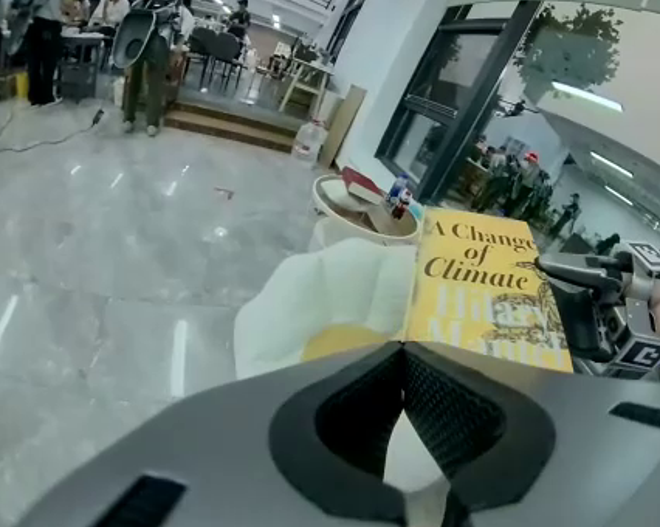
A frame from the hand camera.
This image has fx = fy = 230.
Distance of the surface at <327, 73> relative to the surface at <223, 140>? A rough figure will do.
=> Around 1.3 m
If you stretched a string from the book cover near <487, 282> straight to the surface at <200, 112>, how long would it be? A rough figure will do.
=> Around 2.7 m
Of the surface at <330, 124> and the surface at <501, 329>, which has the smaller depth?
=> The surface at <501, 329>
